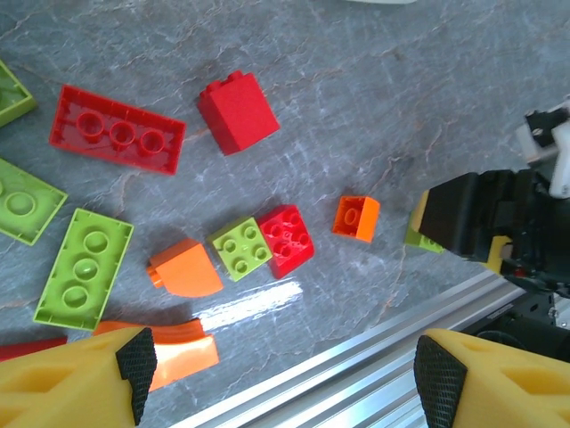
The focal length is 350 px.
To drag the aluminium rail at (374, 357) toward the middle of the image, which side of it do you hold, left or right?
left
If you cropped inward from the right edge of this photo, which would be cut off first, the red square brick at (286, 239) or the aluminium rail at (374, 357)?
the aluminium rail
